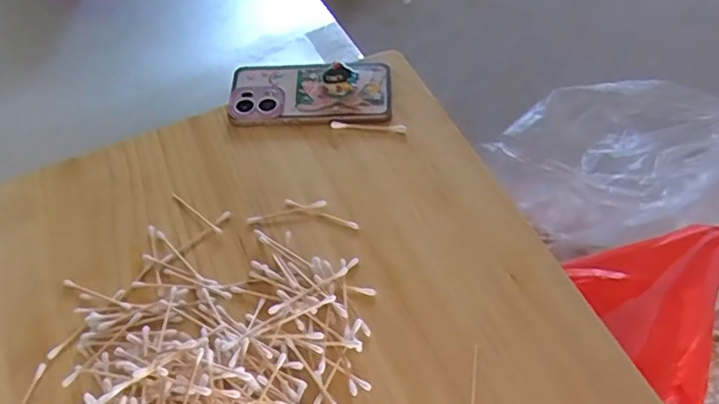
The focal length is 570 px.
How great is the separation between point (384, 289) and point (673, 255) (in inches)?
13.35

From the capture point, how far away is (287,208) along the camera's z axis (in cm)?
51.2

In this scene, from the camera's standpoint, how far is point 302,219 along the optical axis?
1.642 ft

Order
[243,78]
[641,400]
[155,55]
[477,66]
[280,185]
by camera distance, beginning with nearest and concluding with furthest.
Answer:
1. [641,400]
2. [280,185]
3. [243,78]
4. [155,55]
5. [477,66]

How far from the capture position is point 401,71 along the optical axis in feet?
1.966

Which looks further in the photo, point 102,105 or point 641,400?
point 102,105

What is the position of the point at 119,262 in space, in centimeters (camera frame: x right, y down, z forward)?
(-20.3, 5.1, 48.4)

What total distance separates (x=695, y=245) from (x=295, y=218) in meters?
0.420

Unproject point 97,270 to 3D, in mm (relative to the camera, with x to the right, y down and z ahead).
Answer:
(-219, 58, 479)

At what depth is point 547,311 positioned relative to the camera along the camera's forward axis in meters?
0.449

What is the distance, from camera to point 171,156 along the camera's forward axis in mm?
554

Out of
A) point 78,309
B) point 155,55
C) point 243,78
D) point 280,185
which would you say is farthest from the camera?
point 155,55

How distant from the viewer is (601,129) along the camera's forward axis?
0.929m

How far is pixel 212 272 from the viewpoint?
0.476 metres

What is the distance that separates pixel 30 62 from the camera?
0.861 metres

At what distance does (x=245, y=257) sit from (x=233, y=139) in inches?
5.32

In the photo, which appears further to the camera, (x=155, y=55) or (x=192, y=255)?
(x=155, y=55)

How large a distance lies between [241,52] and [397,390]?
0.475 meters

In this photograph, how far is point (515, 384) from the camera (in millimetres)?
418

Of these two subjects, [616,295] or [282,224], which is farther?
[616,295]

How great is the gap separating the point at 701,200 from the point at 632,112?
22.3 cm

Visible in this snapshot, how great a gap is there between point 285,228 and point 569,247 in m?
0.630

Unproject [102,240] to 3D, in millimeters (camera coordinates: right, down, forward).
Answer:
(-223, 33, 495)
